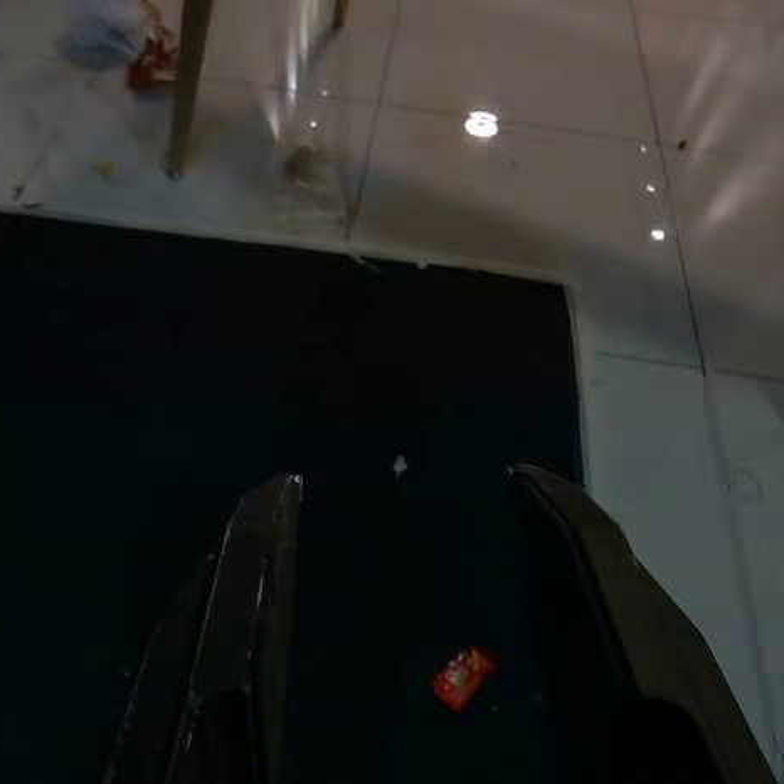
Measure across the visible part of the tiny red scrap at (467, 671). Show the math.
True span: about 7.1 cm
Edges: (441, 701), (485, 652)
Apparent span = sqrt((485 - 441)^2 + (701 - 652)^2) = 66 px
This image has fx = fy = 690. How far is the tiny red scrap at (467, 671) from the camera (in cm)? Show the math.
Depth = focal length * true span / apparent span = 690 * 7.1 / 66 = 74.2 cm
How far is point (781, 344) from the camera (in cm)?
103.2
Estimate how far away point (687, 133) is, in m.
1.313
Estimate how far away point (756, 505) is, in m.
0.881
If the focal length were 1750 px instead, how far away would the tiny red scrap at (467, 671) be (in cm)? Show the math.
Depth = focal length * true span / apparent span = 1750 * 7.1 / 66 = 188.3 cm
